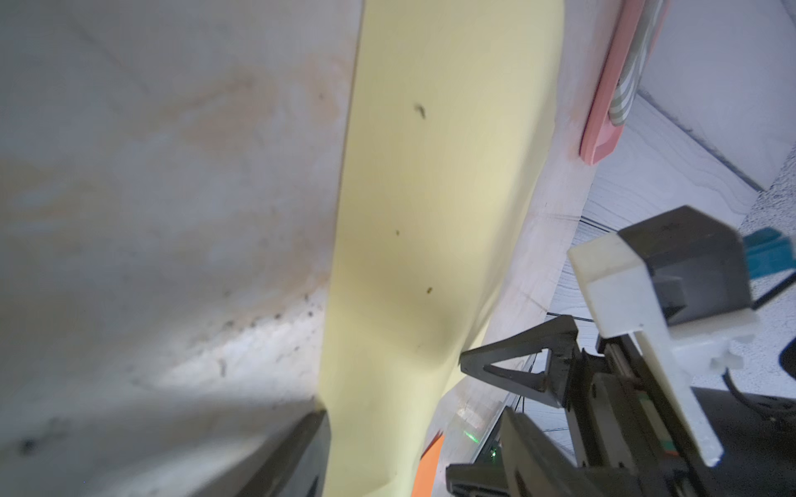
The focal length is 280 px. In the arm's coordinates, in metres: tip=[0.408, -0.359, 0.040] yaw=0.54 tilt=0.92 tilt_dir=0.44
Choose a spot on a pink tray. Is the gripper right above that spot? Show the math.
Pink tray: at (603, 106)
Where the gripper would land: (362, 384)
Gap right in the image ≈ 0.302 m
Gap up in the image ≈ 0.073 m
Image right, in the arm's axes = (cos(yaw), sin(yaw)) = (cos(0.54), sin(0.54)) = (0.858, 0.514)
Image up, in the arm's axes = (-sin(yaw), cos(yaw)) = (-0.514, 0.858)
Move = gap right · image right + gap up · image up = 0.302 · (0.858, 0.514) + 0.073 · (-0.514, 0.858) = (0.222, 0.218) m
New position = tip + move = (0.408, -0.359) + (0.222, 0.218) = (0.630, -0.141) m
Length of the move = √(0.222² + 0.218²) = 0.311 m
Lined up (within 0.02 m)? 0.311 ≥ 0.02, so no
